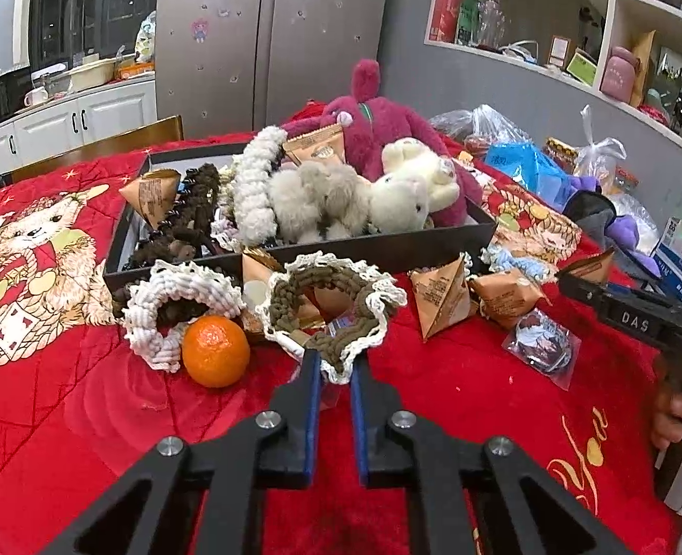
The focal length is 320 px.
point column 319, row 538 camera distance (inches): 4.2
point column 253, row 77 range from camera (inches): 39.9
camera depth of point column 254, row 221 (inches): 8.3
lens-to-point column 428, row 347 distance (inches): 7.8
